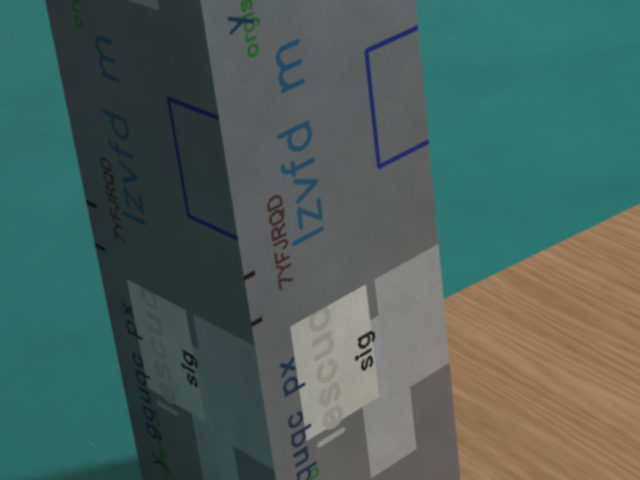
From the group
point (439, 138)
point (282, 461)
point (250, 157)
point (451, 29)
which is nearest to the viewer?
point (250, 157)

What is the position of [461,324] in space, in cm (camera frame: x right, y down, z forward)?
(5.2, 3.1, 63.1)

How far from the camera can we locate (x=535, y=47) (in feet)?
2.799

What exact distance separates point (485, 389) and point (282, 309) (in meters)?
0.152

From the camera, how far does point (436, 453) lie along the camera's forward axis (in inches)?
20.54

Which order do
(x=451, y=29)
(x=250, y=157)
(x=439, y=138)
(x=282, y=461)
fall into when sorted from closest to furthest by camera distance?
(x=250, y=157)
(x=282, y=461)
(x=439, y=138)
(x=451, y=29)

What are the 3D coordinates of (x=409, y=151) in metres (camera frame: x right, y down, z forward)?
(0.025, -0.025, 0.474)

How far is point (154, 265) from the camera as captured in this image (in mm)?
481

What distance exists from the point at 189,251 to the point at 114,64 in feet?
0.177

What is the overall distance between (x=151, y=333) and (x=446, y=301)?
17.7 cm

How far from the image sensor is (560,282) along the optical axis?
64.9 centimetres

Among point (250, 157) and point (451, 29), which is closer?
point (250, 157)

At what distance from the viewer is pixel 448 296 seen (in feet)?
2.134

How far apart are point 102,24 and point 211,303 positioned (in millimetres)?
80

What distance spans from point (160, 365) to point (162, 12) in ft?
0.400

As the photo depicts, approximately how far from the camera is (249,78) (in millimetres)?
427

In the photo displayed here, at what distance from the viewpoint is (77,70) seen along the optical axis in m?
0.469

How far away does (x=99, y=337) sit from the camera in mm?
654

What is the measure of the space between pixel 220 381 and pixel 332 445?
0.038 m

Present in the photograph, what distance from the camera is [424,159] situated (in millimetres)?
479

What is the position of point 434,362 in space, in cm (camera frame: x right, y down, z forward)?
(3.4, 3.6, 50.8)

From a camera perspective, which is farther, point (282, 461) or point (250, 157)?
point (282, 461)
